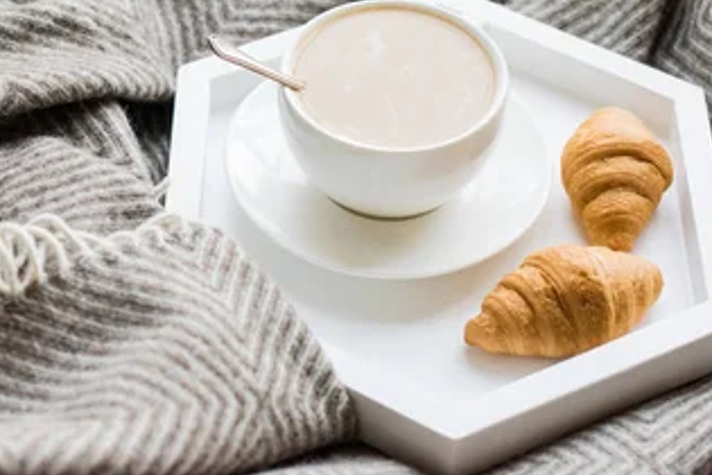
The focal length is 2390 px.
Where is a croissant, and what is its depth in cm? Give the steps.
Location: (566, 301)
Endpoints: (466, 331), (661, 274)
Span in pixels = √((661 - 466)² + (331 - 274)²) = 203 px
Real span ≈ 8.9 cm
Depth = focal length · real span / span in pixels = 2390 · 8.9 / 203 = 104.8 cm
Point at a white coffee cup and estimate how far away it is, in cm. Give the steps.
Location: (389, 163)
Endpoints: (297, 157), (502, 114)
Span in pixels = √((502 - 297)² + (157 - 114)²) = 209 px
Real span ≈ 9.4 cm
Depth = focal length · real span / span in pixels = 2390 · 9.4 / 209 = 107.5 cm
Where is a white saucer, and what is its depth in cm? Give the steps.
Location: (374, 236)
Endpoints: (231, 186), (539, 213)
Span in pixels = √((539 - 231)² + (213 - 186)²) = 309 px
Real span ≈ 14.4 cm
Depth = focal length · real span / span in pixels = 2390 · 14.4 / 309 = 111.4 cm
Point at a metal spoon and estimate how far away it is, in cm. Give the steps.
Location: (252, 64)
Endpoints: (206, 41), (301, 89)
Span in pixels = √((301 - 206)² + (89 - 41)²) = 106 px
Real span ≈ 5.0 cm
Depth = focal length · real span / span in pixels = 2390 · 5.0 / 106 = 112.7 cm
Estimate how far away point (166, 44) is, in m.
1.262
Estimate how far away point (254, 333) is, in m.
1.046
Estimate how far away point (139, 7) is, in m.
1.267
